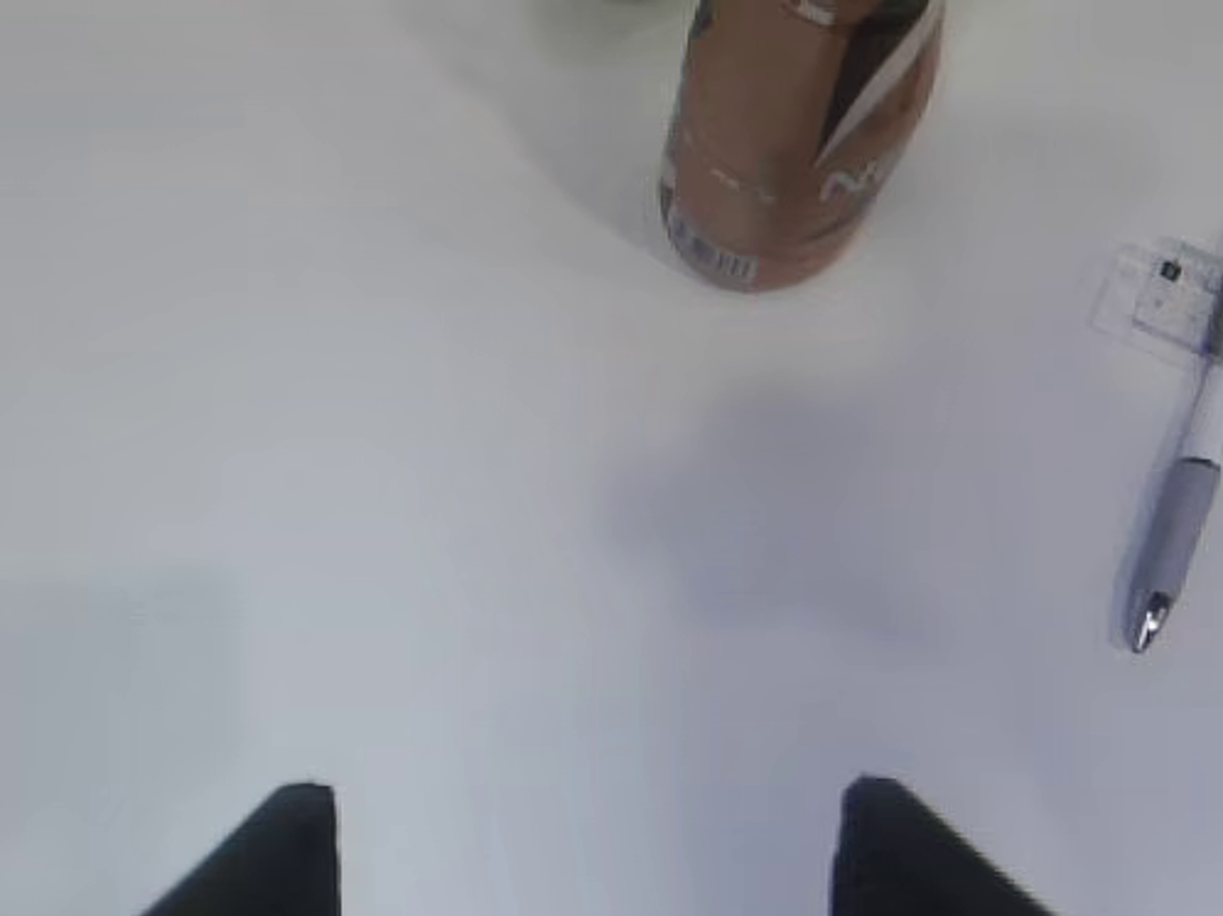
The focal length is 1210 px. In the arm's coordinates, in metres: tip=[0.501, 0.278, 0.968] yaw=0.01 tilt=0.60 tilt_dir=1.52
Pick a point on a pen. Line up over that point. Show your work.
Pen: pixel (1199, 443)
Where the gripper would land: (544, 848)
Gap right in the picture ~ 0.177 m
Gap up in the picture ~ 0.109 m
Picture right, in the arm's axes = (cos(yaw), sin(yaw)) = (cos(0.01), sin(0.01)) = (1.000, 0.010)
Picture up, in the arm's axes = (-sin(yaw), cos(yaw)) = (-0.010, 1.000)
Move = gap right * picture right + gap up * picture up = 0.177 * (1.000, 0.010) + 0.109 * (-0.010, 1.000) = (0.176, 0.111) m
Target = tip + move = (0.501, 0.278) + (0.176, 0.111) = (0.677, 0.389) m
Distance to move = sqrt(0.176**2 + 0.111**2) = 0.208 m
Already lined up (within 0.02 m)? 0.208 >= 0.02, so no
